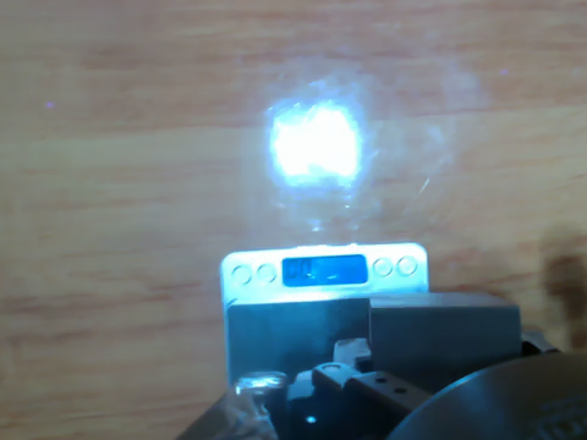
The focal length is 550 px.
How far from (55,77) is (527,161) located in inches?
9.93

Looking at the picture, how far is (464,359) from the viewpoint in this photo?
16.9 centimetres

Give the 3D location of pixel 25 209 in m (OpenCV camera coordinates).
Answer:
(-0.140, -0.005, 0.305)

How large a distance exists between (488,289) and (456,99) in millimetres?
102

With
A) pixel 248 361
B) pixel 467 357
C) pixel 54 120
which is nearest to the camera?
pixel 467 357

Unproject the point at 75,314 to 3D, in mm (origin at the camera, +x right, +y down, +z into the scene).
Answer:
(-114, 50, 303)

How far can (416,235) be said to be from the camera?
0.29 m

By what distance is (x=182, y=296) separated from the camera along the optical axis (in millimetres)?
299

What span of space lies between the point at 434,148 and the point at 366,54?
0.06 m

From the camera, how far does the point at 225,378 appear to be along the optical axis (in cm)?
29.7

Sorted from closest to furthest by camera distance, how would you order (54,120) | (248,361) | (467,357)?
(467,357) < (248,361) < (54,120)

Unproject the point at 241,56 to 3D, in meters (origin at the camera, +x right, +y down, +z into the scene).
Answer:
(-0.027, -0.086, 0.296)

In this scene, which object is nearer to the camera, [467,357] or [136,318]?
[467,357]

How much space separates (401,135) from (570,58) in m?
0.10

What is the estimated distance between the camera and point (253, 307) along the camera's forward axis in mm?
281

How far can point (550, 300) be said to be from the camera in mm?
283

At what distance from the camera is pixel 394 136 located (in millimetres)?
290

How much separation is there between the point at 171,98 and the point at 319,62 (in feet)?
0.26

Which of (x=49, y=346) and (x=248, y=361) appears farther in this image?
(x=49, y=346)

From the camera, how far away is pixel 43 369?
12.00 inches

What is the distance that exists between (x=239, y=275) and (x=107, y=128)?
0.10 m

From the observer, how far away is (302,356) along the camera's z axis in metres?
0.28

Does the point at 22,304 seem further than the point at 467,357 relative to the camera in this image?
Yes
